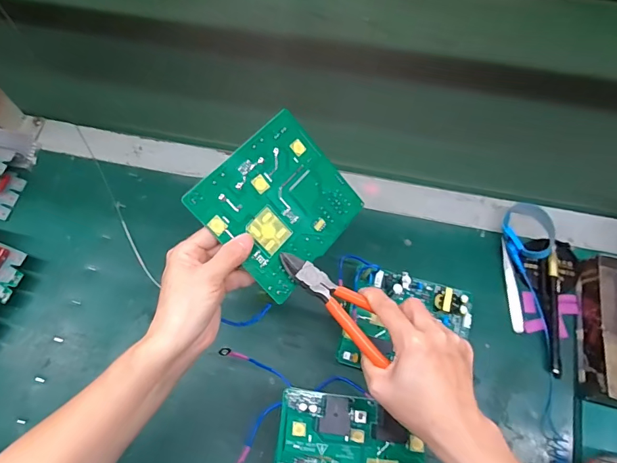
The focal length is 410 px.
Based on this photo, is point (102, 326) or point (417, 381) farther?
point (102, 326)

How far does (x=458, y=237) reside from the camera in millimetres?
536

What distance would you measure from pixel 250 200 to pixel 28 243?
0.347m

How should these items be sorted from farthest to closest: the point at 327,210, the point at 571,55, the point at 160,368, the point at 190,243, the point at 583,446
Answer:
1. the point at 571,55
2. the point at 583,446
3. the point at 327,210
4. the point at 190,243
5. the point at 160,368

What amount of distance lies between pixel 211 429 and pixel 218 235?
24.9 cm

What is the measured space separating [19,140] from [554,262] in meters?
0.705

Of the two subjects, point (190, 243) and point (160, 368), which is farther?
point (190, 243)

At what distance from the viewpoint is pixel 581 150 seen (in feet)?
2.098

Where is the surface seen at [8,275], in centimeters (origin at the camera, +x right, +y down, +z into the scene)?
(-35.0, 5.2, 44.4)

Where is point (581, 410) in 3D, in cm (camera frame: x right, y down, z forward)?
(29.2, 19.6, 46.1)

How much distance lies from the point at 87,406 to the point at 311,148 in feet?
0.898

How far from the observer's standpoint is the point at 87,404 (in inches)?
10.47

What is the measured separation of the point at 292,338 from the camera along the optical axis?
0.476 metres

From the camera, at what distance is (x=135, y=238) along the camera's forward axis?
1.670 feet

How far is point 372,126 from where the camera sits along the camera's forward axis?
633 mm

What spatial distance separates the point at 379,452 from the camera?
1.206 feet

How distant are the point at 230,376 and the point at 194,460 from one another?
9.3 centimetres

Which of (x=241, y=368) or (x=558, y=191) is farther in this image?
(x=558, y=191)

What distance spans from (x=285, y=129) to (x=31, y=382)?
0.393 m

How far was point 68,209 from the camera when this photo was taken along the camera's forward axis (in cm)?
51.5

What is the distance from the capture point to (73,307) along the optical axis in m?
0.464

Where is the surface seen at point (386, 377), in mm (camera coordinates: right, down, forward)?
(56, 108, 301)

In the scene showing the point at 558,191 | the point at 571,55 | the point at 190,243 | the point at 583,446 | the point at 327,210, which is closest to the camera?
the point at 190,243
